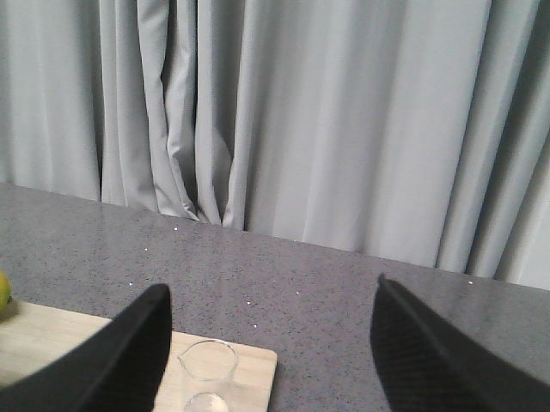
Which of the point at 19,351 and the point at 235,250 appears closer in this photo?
the point at 19,351

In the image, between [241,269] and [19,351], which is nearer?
[19,351]

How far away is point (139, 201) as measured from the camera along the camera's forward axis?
796 mm

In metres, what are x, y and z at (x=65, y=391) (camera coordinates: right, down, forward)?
(-0.033, 0.031, 0.066)

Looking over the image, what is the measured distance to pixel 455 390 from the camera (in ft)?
0.237

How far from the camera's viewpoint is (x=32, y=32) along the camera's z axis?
76.1 centimetres

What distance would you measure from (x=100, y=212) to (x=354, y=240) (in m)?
0.465

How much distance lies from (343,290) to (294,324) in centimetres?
11.7

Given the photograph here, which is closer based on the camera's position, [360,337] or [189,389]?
[189,389]

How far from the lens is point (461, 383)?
0.232 ft

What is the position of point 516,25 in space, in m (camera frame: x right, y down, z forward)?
(0.332, -0.239, 0.590)

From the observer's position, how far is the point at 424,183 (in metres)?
0.683

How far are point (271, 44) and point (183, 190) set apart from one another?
0.971 ft

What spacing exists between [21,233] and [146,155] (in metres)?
0.236

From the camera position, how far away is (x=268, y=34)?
2.174 ft

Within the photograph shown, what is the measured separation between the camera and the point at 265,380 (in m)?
0.422

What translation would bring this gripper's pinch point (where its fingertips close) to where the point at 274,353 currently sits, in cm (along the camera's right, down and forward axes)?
(-0.5, 13.8, 34.2)

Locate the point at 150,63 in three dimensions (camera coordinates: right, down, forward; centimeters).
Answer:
(-20.6, -21.5, 68.4)

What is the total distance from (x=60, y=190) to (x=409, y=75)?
674 millimetres

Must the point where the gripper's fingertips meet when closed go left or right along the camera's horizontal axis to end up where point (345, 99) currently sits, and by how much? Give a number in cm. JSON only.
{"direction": "right", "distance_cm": 10.6}

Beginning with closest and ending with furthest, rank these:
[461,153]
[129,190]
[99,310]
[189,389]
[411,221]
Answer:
[189,389], [99,310], [461,153], [411,221], [129,190]

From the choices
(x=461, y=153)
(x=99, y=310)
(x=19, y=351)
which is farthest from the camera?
(x=461, y=153)

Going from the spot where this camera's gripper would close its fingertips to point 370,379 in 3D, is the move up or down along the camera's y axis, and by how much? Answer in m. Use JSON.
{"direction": "down", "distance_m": 0.169}

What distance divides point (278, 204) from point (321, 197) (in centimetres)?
9.2

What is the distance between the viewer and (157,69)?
0.686m

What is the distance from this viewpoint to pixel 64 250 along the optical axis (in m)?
0.640

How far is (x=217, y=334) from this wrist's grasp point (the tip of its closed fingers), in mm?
414
